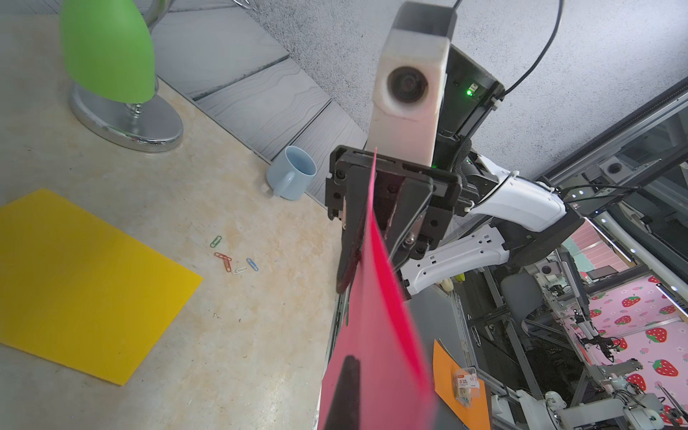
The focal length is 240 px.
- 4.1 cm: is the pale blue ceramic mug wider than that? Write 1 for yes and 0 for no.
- 1
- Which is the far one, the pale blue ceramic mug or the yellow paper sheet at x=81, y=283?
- The pale blue ceramic mug is deeper.
